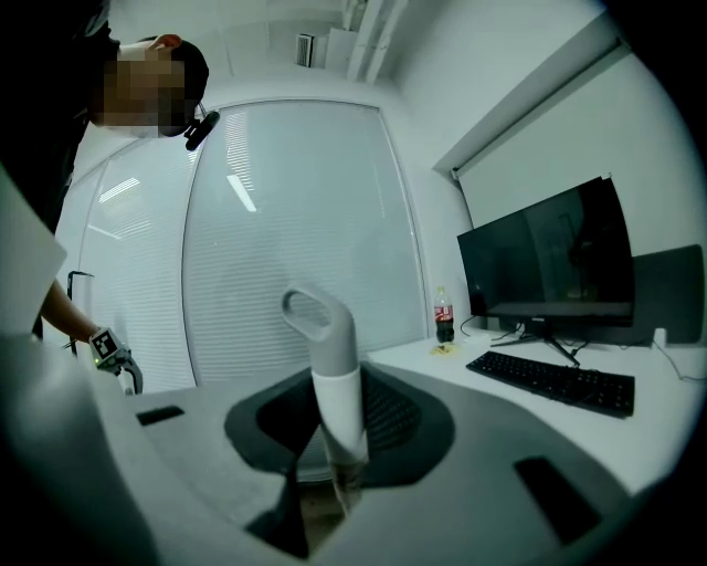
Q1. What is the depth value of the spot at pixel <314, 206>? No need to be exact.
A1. 73cm.

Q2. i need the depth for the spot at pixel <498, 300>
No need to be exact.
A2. 50cm.

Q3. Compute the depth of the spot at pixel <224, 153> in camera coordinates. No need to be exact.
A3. It's 65cm away.

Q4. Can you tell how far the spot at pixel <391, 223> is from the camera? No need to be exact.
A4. Around 81cm.

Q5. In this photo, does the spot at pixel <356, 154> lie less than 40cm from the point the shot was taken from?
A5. No.

